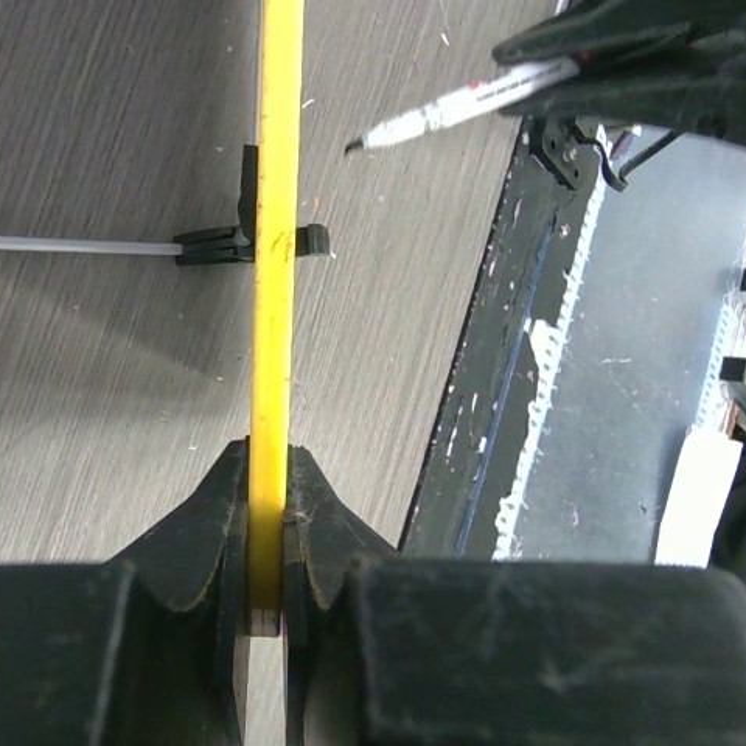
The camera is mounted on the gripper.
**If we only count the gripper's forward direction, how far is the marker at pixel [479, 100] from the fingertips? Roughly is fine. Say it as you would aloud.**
thirteen centimetres

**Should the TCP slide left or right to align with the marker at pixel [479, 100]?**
right

